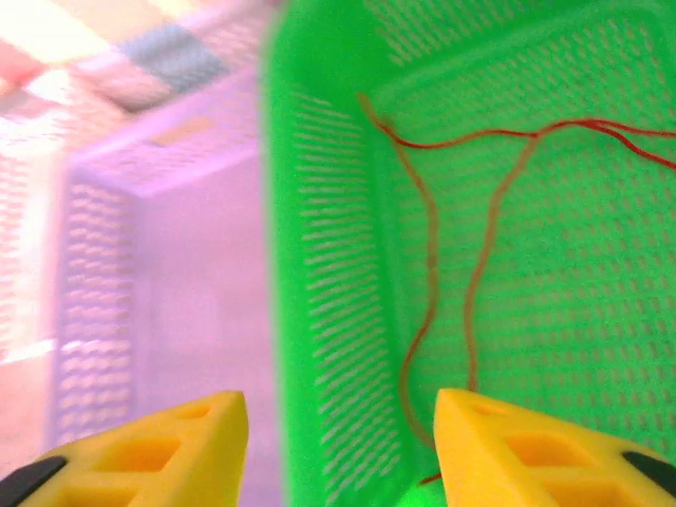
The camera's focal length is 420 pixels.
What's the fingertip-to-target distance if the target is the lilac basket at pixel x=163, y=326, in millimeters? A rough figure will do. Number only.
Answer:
350
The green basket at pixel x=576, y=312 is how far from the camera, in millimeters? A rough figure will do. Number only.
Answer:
238
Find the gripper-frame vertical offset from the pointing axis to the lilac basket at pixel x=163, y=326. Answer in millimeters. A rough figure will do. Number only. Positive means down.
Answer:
166
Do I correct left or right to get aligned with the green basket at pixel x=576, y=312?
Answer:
right
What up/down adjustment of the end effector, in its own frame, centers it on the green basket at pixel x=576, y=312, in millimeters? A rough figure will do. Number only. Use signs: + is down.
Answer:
62
